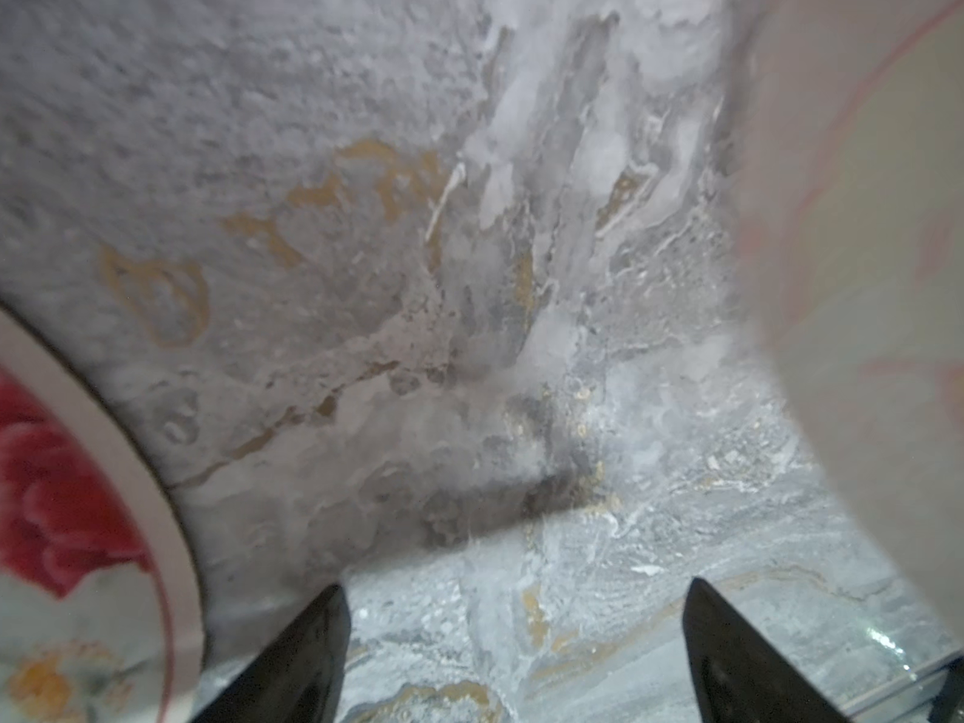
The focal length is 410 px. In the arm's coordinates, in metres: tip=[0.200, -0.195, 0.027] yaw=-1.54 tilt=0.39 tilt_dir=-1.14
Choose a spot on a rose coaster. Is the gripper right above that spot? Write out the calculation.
Rose coaster: pixel (71, 592)
Going straight down, the gripper lands at: (502, 555)
Gap right in the image ≈ -0.082 m
Gap up in the image ≈ 0.018 m (measured parallel to the ground, though from here the point appears below the landing spot)
Image right, in the arm's axes = (cos(yaw), sin(yaw)) = (cos(-1.54), sin(-1.54)) = (0.031, -1.000)
Image up, in the arm's axes = (-sin(yaw), cos(yaw)) = (1.000, 0.031)
Move = gap right · image right + gap up · image up = -0.082 · (0.031, -1.000) + 0.018 · (1.000, 0.031) = (0.015, 0.083) m
New position = tip + move = (0.200, -0.195) + (0.015, 0.083) = (0.215, -0.112) m
Distance to move = √(0.015² + 0.083²) = 0.084 m
Lined up (within 0.02 m)? 0.084 ≥ 0.02, so no
